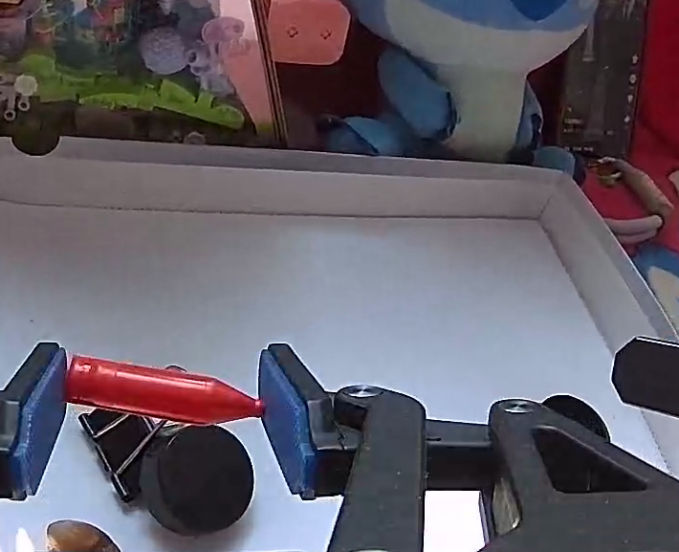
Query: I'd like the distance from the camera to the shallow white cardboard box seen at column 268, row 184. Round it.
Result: roughly 12 inches
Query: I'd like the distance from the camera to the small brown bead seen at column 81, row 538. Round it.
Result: roughly 7 inches
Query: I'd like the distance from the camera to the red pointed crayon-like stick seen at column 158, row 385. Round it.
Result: roughly 6 inches
